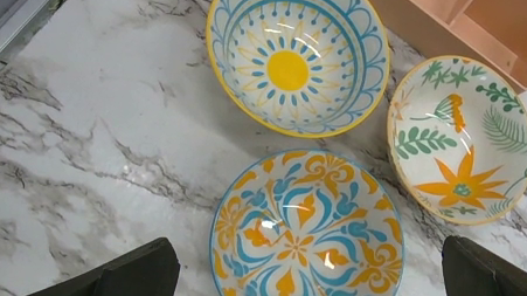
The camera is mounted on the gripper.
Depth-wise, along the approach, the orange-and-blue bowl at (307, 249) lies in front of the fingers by 9.2 cm.
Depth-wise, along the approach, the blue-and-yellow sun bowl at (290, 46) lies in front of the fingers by 21.6 cm.
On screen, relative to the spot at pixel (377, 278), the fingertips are higher.
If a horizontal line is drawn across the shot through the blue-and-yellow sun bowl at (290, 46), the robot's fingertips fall below it.
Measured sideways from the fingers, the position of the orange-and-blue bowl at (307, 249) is 0.8 cm to the left.
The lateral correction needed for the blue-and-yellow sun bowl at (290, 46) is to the left.
